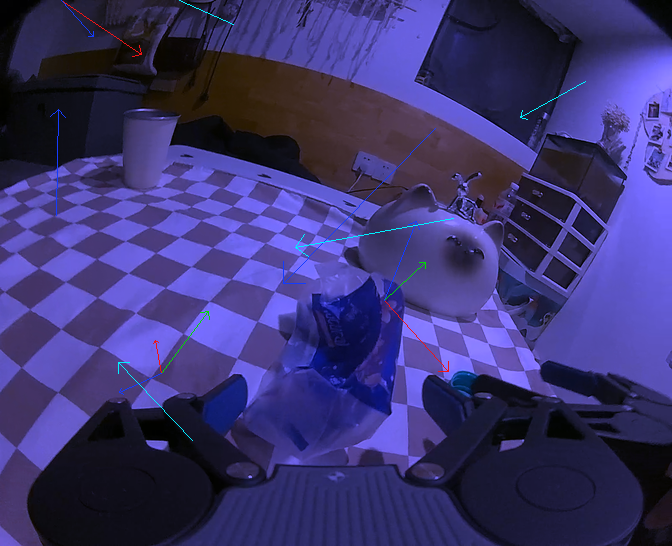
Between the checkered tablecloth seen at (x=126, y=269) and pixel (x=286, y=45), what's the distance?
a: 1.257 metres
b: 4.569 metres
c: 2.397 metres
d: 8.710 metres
a: 1.257 metres
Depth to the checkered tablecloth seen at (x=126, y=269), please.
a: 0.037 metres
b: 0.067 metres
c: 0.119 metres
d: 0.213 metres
d: 0.213 metres
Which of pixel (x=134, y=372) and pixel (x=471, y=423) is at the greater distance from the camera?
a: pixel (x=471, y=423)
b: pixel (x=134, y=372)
b: pixel (x=134, y=372)
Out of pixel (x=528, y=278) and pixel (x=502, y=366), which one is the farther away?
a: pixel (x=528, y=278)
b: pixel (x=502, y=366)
a: pixel (x=528, y=278)
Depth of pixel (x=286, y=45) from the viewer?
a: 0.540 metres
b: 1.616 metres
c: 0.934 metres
c: 0.934 metres
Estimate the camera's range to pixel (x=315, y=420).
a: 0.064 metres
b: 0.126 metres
b: 0.126 metres
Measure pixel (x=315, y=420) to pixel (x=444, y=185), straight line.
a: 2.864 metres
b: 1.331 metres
b: 1.331 metres
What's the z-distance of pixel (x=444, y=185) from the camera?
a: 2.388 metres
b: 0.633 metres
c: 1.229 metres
c: 1.229 metres
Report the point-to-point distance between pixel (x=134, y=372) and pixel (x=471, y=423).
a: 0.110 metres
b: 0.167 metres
b: 0.167 metres
